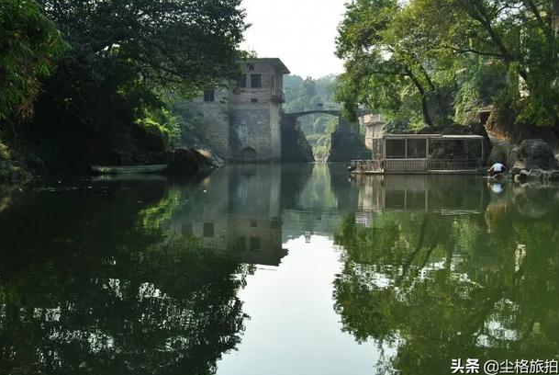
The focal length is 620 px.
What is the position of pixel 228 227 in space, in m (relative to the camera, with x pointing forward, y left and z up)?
(12.03, 1.01, -0.78)

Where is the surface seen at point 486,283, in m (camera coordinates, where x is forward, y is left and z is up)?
(7.16, -2.41, -1.12)

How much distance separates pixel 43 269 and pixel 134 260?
120 cm

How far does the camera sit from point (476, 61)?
40.7m

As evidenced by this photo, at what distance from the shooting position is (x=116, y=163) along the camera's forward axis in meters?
32.2

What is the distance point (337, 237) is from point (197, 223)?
3.09m

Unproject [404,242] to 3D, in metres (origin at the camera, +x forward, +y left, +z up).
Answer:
(10.08, -2.04, -0.89)

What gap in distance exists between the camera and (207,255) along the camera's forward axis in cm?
901

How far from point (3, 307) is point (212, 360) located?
242 centimetres

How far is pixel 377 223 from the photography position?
12.4 meters

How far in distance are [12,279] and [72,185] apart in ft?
51.7

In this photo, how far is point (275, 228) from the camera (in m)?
12.1

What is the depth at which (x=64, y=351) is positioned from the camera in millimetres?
4881

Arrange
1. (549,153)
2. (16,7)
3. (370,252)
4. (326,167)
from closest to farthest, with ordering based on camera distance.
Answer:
(16,7)
(370,252)
(549,153)
(326,167)

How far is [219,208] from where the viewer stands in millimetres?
15587

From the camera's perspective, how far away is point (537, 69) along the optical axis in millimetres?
25786

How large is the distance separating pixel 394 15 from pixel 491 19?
5086 mm

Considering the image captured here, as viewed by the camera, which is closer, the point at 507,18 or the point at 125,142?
the point at 507,18

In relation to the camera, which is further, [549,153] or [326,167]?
[326,167]

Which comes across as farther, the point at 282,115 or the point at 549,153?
the point at 282,115

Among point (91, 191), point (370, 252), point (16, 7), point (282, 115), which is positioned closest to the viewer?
point (16, 7)

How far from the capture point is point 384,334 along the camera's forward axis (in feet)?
17.7

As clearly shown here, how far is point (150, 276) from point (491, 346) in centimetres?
410
